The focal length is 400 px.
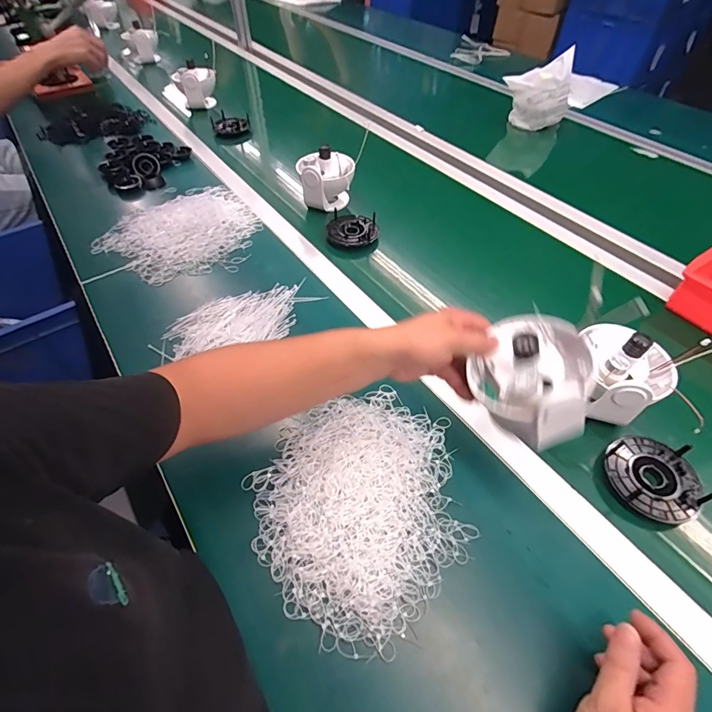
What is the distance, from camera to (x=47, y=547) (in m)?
0.22

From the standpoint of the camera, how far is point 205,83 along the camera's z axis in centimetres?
112.3

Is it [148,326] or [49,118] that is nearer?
[148,326]

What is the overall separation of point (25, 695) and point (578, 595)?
1.420 feet

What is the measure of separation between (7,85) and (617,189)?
1.51 metres

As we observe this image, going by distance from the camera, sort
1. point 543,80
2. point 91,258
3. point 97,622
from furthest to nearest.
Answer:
point 543,80
point 91,258
point 97,622

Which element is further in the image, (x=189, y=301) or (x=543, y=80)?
(x=543, y=80)

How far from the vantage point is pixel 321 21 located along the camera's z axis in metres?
2.12

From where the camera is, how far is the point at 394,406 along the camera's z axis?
1.745 ft

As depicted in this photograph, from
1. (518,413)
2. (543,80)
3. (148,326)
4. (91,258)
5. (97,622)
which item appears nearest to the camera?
(97,622)

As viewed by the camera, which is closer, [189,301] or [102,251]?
[189,301]

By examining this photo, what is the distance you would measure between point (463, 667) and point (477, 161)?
1.02 m

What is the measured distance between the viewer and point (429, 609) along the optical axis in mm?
394

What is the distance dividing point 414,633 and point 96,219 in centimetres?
92.8

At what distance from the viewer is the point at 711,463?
746 millimetres

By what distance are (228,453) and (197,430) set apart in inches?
4.92

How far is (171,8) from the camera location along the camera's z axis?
1914 millimetres

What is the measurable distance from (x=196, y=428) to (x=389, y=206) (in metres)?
0.66

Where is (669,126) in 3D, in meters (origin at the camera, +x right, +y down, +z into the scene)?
(0.858, -0.628, 1.101)

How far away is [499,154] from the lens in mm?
1145

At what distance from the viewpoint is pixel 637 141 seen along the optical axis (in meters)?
1.00

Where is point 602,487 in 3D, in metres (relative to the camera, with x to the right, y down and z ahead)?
(0.290, 0.155, 0.475)

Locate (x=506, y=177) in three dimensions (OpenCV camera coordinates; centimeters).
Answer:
(35.7, -42.4, 95.7)
